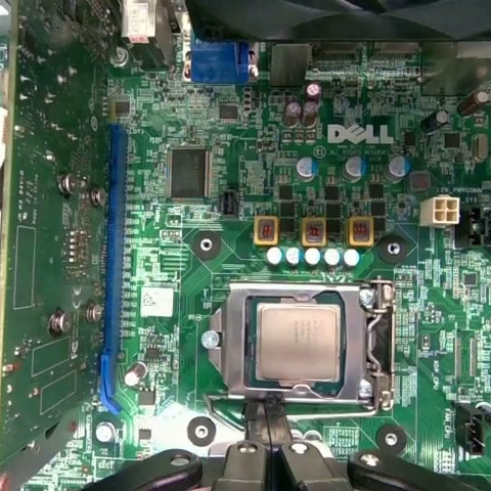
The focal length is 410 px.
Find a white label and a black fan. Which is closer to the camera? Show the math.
White label: at (157, 301), depth ≈ 16.5 cm
Black fan: at (294, 20), depth ≈ 11.1 cm
Comparison: 11.1 < 16.5
Answer: black fan
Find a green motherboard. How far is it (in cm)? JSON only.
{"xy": [214, 155], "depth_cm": 16.7}
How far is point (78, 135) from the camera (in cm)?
12.9
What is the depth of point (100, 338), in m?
0.151
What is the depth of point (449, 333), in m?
0.160
